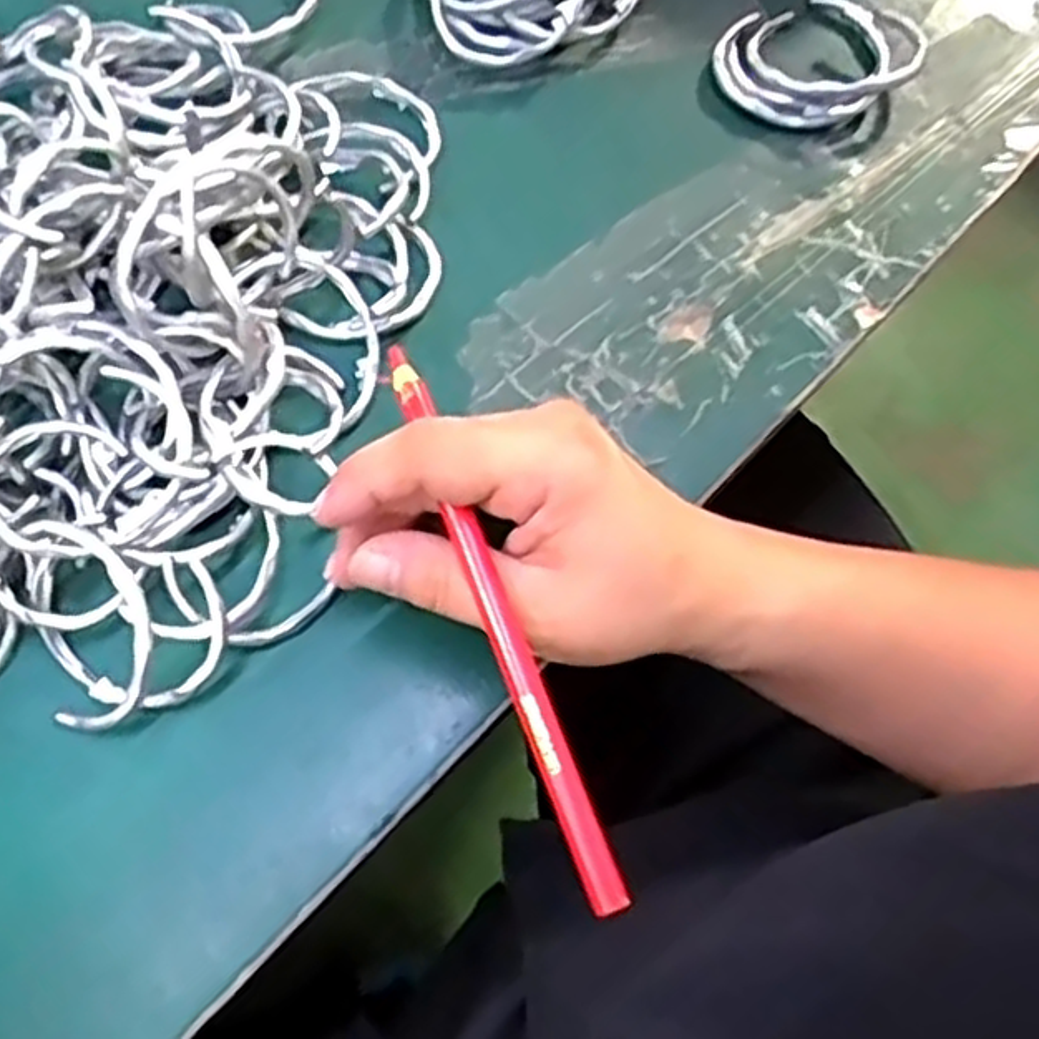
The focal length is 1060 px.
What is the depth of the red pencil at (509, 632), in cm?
28.8
